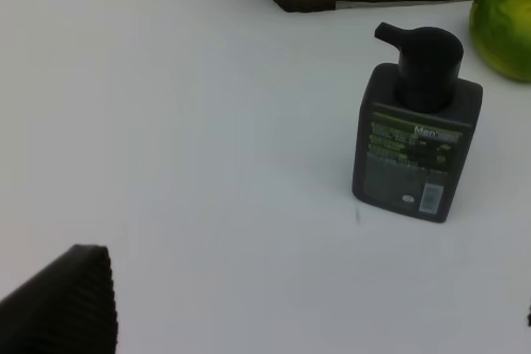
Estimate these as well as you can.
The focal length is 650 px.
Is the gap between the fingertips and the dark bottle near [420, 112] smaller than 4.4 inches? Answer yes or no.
no

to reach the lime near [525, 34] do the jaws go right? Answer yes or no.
yes

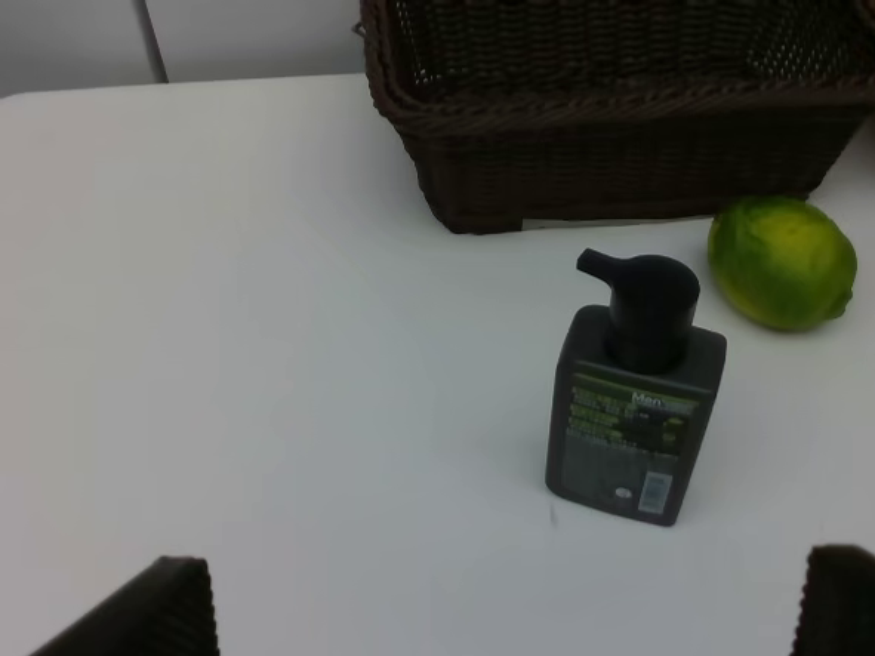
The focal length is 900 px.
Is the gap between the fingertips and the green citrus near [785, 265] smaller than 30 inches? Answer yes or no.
yes

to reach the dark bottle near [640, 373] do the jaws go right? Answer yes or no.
yes

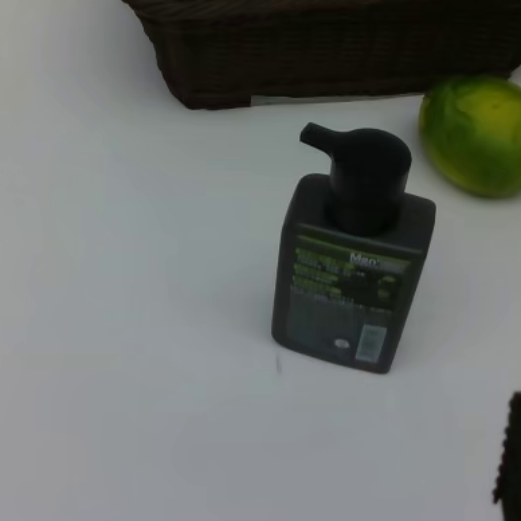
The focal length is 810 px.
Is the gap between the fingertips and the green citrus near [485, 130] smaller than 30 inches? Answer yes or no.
yes

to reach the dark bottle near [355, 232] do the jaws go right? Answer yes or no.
yes

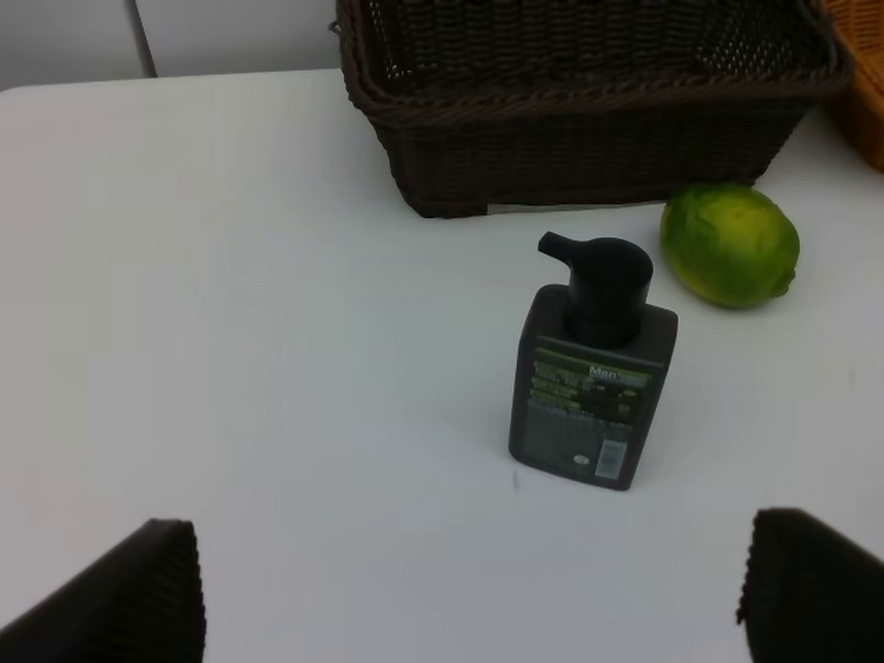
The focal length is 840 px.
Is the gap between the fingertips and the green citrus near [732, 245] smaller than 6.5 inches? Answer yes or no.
no

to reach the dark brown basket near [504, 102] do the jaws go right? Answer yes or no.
yes

